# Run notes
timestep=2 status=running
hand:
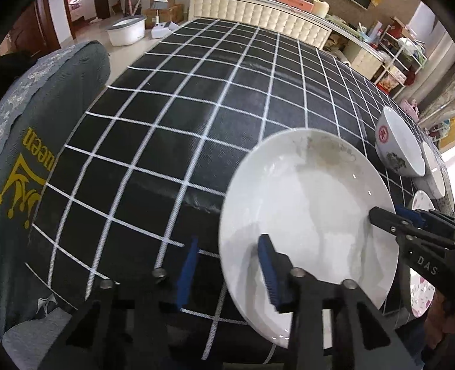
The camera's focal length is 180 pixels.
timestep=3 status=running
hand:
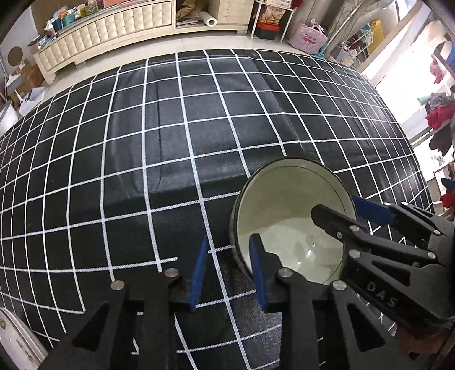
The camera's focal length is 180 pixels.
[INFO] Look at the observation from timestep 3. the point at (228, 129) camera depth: 0.19 metres
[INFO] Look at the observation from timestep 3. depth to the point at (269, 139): 0.19 metres
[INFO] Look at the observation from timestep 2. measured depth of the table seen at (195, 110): 0.16 metres
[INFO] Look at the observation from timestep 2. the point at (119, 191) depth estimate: 0.12 metres
